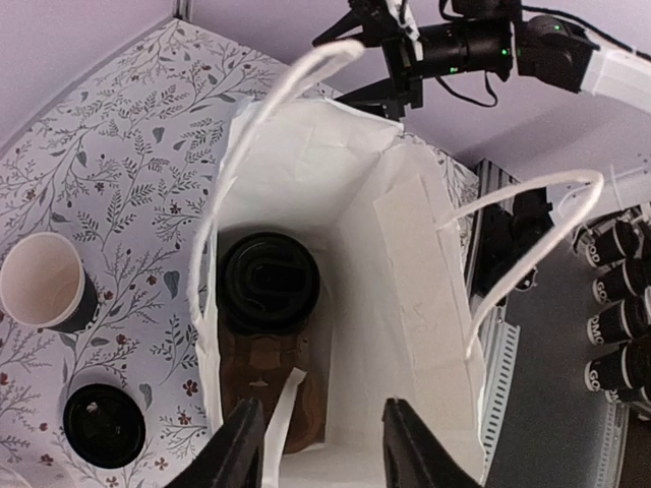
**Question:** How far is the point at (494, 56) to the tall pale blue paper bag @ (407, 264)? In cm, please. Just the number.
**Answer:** 24.2

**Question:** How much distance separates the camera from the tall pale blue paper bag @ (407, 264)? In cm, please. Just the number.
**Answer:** 21.0

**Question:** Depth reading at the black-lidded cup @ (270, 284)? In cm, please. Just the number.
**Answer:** 28.3

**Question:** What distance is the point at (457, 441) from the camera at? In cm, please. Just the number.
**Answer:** 14.9

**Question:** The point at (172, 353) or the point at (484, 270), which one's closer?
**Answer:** point at (172, 353)

